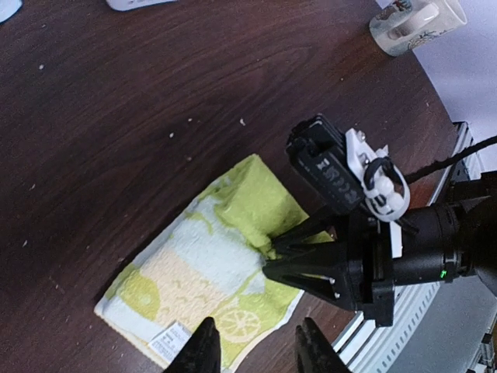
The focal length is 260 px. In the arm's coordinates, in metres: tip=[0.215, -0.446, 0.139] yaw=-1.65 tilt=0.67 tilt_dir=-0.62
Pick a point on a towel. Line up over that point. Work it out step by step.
Towel: pixel (197, 272)
Going straight down, the gripper lands at: (204, 279)
Offset right in the image: about -0.007 m
Offset up in the image: about 0.007 m
Image right, in the arm's axes = (cos(yaw), sin(yaw)) = (cos(-1.65), sin(-1.65)) = (-0.079, -0.997)
Image up, in the arm's axes = (-sin(yaw), cos(yaw)) = (0.997, -0.079)
Move = offset right * image right + offset up * image up = -0.007 * (-0.079, -0.997) + 0.007 * (0.997, -0.079) = (0.008, 0.006) m
Goal = tip + move = (0.215, -0.446) + (0.008, 0.006) = (0.223, -0.440) m
Distance to move = sqrt(0.008^2 + 0.006^2) = 0.010 m
Lined up before the move (within 0.02 m)? 0.010 < 0.02, so yes
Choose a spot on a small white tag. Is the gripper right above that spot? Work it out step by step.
Small white tag: pixel (169, 341)
Going straight down, the gripper lands at: (204, 279)
Offset right in the image: about -0.030 m
Offset up in the image: about -0.053 m
Image right, in the arm's axes = (cos(yaw), sin(yaw)) = (cos(-1.65), sin(-1.65)) = (-0.079, -0.997)
Image up, in the arm's axes = (-sin(yaw), cos(yaw)) = (0.997, -0.079)
Move = offset right * image right + offset up * image up = -0.030 * (-0.079, -0.997) + (-0.053) * (0.997, -0.079) = (-0.050, 0.034) m
Goal = tip + move = (0.215, -0.446) + (-0.050, 0.034) = (0.165, -0.412) m
Distance to move = sqrt((-0.050)^2 + 0.034^2) = 0.060 m
Lined up (within 0.02 m)? 0.060 >= 0.02, so no
